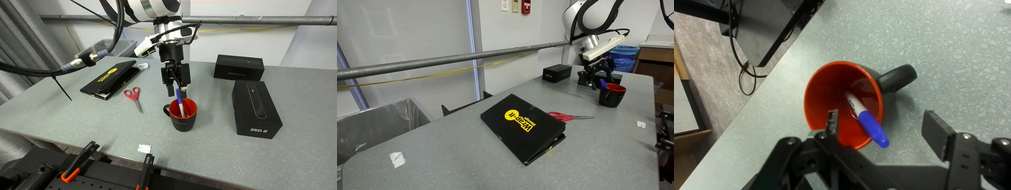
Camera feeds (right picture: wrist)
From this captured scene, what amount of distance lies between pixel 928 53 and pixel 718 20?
386mm

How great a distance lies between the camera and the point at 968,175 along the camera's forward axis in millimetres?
79

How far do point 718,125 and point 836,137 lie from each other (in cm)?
205.8

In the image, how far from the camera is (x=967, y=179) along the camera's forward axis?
0.252ft

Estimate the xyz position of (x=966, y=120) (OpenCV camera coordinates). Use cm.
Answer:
(13.4, 2.6, 21.0)

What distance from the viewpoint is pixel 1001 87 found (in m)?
0.194

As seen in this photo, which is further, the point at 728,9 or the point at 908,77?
the point at 728,9

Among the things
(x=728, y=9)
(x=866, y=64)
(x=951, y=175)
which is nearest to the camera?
(x=951, y=175)

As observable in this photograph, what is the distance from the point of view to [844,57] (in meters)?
0.277

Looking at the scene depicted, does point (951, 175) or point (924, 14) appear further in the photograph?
point (924, 14)

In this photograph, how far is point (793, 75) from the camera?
0.326m

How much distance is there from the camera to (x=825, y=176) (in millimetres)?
116

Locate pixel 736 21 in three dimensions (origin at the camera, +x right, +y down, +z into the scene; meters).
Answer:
(-0.208, -0.144, 0.375)

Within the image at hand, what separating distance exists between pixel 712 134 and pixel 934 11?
2.193 m

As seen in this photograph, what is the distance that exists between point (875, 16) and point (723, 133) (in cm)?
41.2

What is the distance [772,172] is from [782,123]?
269 mm

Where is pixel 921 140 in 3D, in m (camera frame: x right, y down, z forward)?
(0.095, 0.055, 0.234)

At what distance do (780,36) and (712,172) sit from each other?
0.392m

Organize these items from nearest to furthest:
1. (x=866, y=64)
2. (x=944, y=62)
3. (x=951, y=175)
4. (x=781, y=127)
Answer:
1. (x=951, y=175)
2. (x=944, y=62)
3. (x=866, y=64)
4. (x=781, y=127)

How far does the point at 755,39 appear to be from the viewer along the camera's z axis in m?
0.354

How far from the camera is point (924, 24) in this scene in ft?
0.736

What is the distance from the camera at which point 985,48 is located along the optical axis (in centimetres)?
19.8

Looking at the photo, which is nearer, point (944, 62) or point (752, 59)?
point (944, 62)
